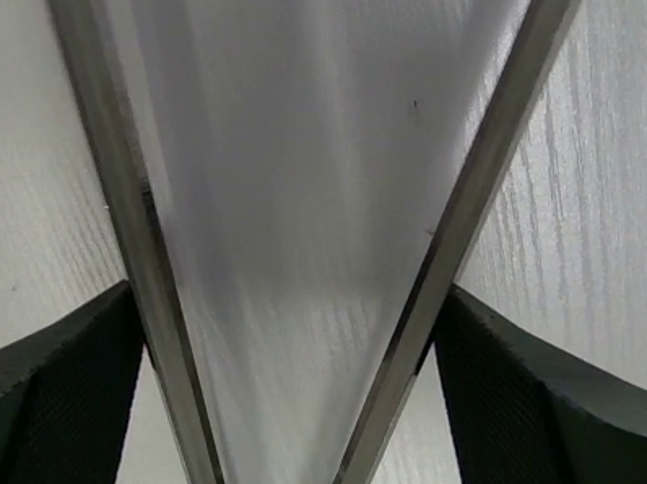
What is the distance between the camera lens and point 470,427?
12.2 cm

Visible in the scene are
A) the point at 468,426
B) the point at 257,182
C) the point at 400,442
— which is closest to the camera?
the point at 468,426

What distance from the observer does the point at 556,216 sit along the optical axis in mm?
145

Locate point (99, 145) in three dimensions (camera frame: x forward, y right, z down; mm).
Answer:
(140, -50, -22)

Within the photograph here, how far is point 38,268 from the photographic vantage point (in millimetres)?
154

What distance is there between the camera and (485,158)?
0.139 metres

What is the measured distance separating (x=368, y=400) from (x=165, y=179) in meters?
0.077

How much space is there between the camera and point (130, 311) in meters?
0.135

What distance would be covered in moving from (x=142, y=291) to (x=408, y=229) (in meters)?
0.066

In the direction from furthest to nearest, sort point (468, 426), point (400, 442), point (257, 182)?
1. point (400, 442)
2. point (257, 182)
3. point (468, 426)

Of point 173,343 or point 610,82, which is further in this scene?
point 173,343

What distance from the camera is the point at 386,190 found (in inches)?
5.63

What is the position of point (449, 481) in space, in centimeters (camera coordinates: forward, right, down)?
(17.8, 3.4, 6.6)

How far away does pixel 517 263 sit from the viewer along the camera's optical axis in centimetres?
15.0

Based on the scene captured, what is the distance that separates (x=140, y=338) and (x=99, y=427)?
30mm

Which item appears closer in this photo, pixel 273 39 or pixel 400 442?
pixel 273 39

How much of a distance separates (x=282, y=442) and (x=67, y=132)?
9.8 centimetres

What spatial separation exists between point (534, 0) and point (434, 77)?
2.4 cm

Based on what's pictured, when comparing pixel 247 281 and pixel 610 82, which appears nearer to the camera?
pixel 610 82

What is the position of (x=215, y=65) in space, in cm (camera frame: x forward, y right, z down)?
(13.2, -2.3, -3.7)

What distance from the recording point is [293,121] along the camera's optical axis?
0.450 feet

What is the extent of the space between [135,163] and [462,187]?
7.3 centimetres

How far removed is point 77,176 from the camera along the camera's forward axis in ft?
0.472
